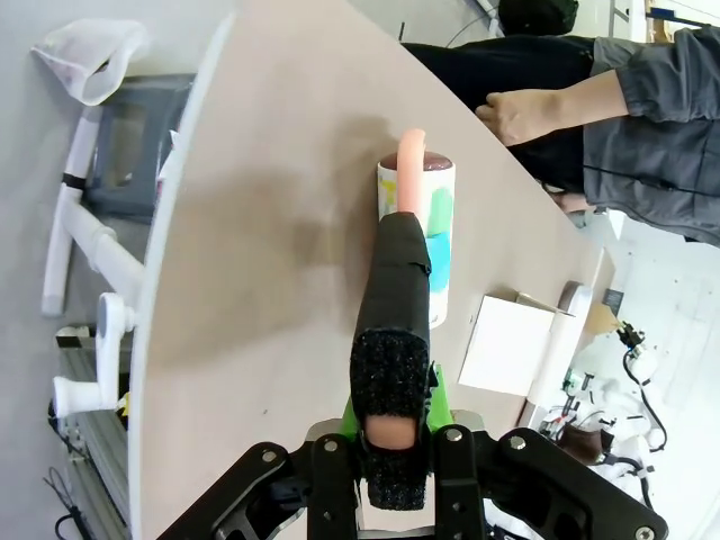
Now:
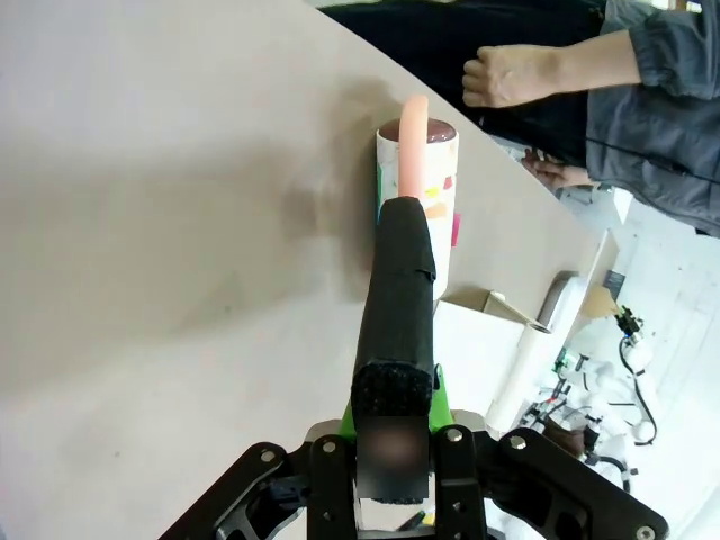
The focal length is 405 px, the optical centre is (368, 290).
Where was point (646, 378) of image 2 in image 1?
[652, 388]
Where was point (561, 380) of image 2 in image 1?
[570, 397]
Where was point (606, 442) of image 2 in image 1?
[621, 444]
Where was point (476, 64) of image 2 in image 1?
[486, 109]
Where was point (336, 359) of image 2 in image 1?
hidden
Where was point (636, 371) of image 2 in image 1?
[641, 381]
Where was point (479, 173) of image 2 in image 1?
[510, 194]
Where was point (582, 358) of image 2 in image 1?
[587, 376]
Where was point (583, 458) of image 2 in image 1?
[601, 458]
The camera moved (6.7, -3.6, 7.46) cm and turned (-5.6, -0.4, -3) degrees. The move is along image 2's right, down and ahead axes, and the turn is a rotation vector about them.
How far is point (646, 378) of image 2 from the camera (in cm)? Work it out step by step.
Match in image 1: (652, 388)
Lens distortion: too large to triangulate
Estimated depth ≈ 176.7 cm
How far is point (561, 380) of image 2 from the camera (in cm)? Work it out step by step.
Match in image 1: (570, 397)
Lens distortion: too large to triangulate
Estimated depth ≈ 212.2 cm
